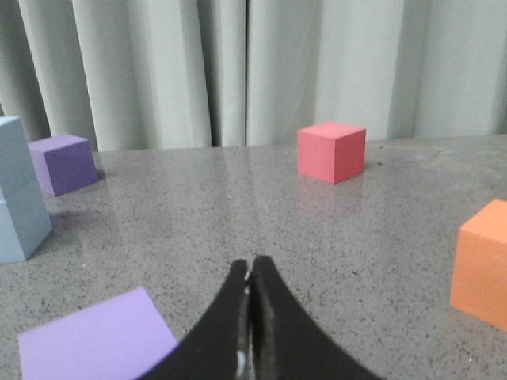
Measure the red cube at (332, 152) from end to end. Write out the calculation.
Actual size: about 8.4 cm
Edge pixels: (298, 152), (364, 152)
Size in pixels = 364 - 298 = 66 px
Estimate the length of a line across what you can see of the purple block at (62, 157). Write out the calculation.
Actual size: about 7.5 cm
Edge pixels: (57, 136), (70, 190)
Size in pixels = sqrt((70 - 57)^2 + (190 - 136)^2) = 56 px
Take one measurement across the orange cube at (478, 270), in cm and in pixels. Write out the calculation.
Actual size: about 6.9 cm
Edge pixels: (478, 212), (478, 317)
Size in pixels = 317 - 212 = 105 px
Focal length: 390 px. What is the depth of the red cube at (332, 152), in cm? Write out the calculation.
Distance = focal length * actual size / size in pixels = 390 * 8.4 / 66 = 49.6 cm
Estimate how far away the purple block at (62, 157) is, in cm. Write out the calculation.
Distance = focal length * actual size / size in pixels = 390 * 7.5 / 56 = 52.2 cm
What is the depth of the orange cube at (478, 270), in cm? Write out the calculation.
Distance = focal length * actual size / size in pixels = 390 * 6.9 / 105 = 25.6 cm
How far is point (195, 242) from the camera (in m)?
0.371
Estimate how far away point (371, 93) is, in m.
0.625
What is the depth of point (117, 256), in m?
0.358
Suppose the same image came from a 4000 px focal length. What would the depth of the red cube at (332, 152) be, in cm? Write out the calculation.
Distance = focal length * actual size / size in pixels = 4000 * 8.4 / 66 = 509.1 cm
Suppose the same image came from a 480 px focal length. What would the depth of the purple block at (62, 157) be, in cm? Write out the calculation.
Distance = focal length * actual size / size in pixels = 480 * 7.5 / 56 = 64.3 cm
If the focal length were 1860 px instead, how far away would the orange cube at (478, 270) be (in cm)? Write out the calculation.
Distance = focal length * actual size / size in pixels = 1860 * 6.9 / 105 = 122.2 cm
